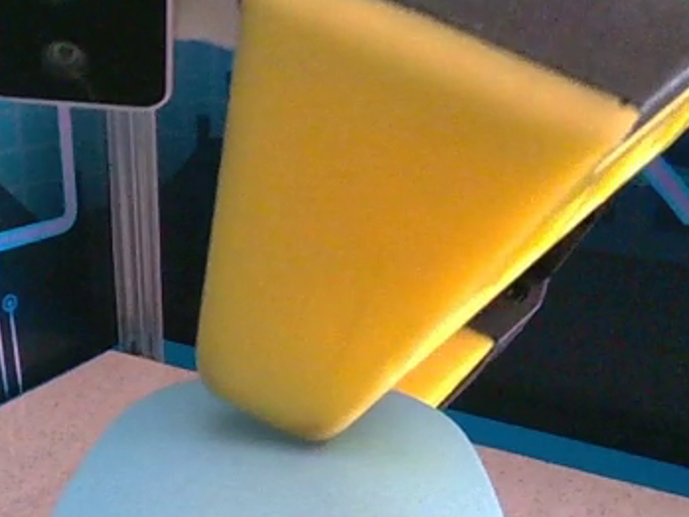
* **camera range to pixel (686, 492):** 64 cm
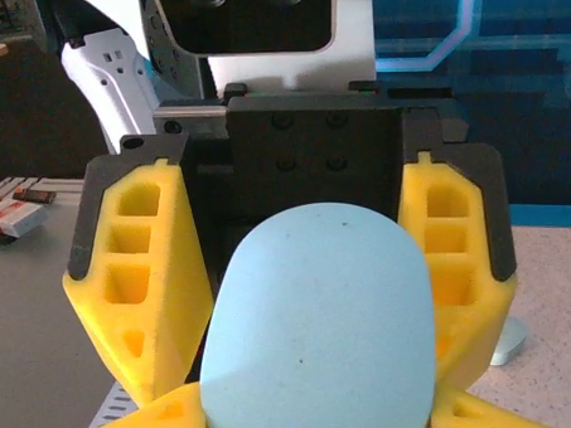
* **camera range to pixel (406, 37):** 65 cm
